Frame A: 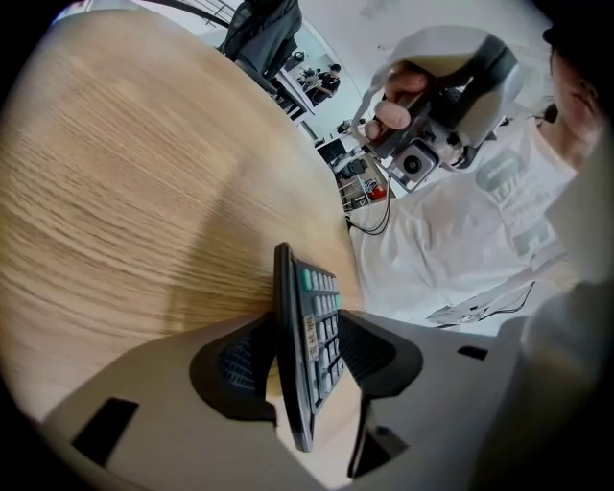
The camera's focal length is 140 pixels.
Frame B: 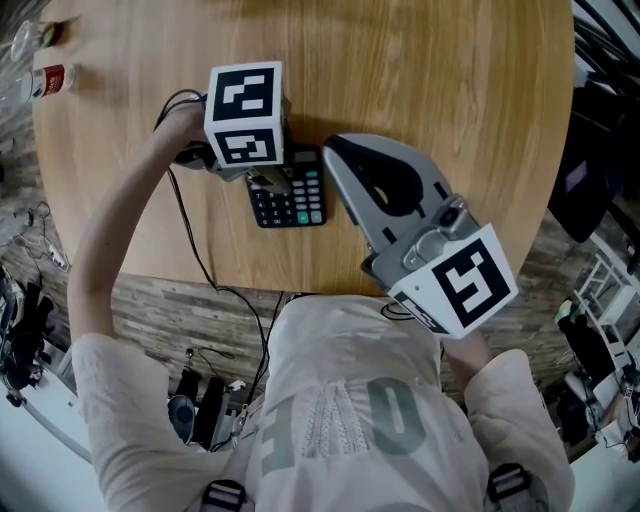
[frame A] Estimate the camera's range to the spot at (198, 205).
Approximately 9.2 centimetres
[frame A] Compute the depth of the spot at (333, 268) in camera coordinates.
Approximately 25.3 centimetres
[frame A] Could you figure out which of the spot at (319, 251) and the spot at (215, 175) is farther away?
The spot at (319, 251)
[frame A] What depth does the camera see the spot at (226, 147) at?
Approximately 13.1 centimetres
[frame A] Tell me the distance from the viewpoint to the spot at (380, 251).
Approximately 35.1 centimetres
